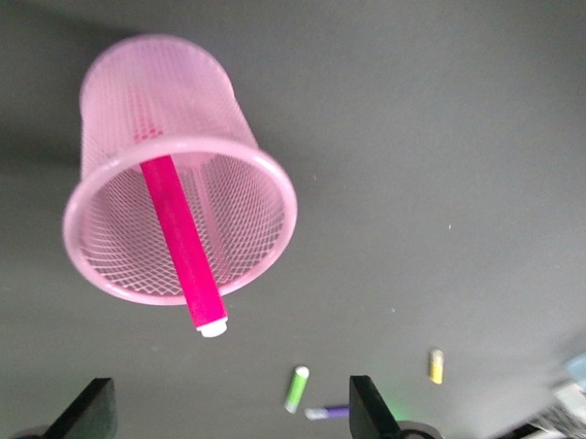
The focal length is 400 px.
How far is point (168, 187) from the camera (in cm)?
16.1
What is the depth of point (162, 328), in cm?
36.3
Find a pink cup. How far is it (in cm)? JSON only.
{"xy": [158, 98], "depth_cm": 14.4}
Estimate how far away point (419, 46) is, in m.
0.23
